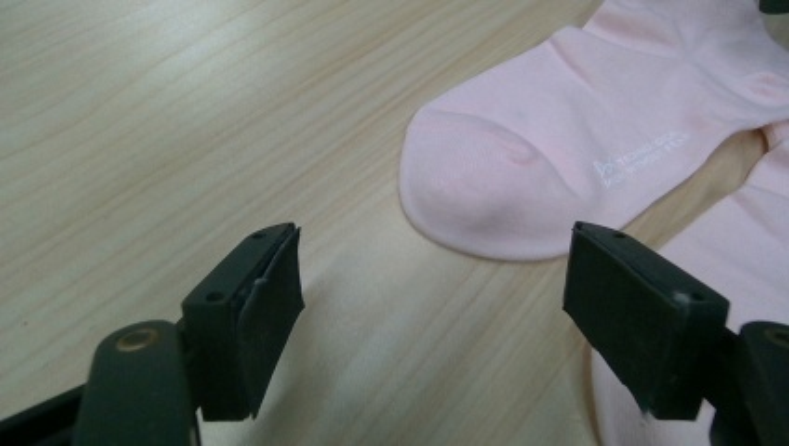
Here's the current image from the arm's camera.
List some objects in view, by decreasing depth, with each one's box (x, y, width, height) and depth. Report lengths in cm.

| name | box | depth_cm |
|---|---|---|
| pink sock | [400, 0, 389, 260] | 16.1 |
| pink sock | [592, 121, 197, 325] | 14.0 |

